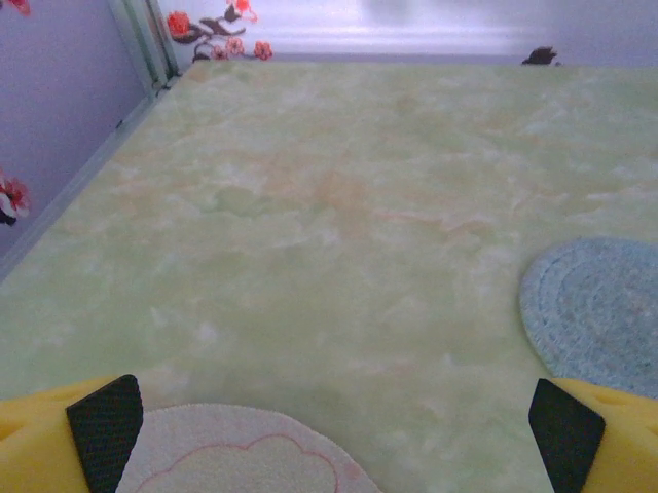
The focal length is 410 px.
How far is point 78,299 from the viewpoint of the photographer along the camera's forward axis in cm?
21.8

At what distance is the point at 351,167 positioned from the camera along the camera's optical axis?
11.11 inches

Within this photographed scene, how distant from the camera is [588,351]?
180 millimetres

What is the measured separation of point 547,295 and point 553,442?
0.13m

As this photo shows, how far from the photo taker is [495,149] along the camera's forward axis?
28.8 cm

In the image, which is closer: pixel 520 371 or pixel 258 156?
pixel 520 371

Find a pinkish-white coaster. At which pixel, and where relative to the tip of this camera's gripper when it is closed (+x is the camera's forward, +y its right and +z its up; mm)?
(236, 457), offset (64, -38, -54)

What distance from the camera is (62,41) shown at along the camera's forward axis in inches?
13.33

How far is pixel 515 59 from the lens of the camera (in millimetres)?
401

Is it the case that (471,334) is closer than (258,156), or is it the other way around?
(471,334)

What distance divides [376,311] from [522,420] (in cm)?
7.7

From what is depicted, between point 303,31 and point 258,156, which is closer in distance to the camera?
point 258,156

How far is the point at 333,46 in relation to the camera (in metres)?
0.42

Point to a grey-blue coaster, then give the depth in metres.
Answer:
(596, 308), 0.194 metres

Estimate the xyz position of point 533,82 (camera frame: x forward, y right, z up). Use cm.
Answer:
(35.1, 17.9, 14.4)

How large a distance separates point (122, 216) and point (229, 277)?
9.7 cm

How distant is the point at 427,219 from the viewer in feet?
0.80

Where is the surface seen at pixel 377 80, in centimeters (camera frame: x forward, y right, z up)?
(37.0, 4.5, 15.2)

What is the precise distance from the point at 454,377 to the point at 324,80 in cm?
29.7
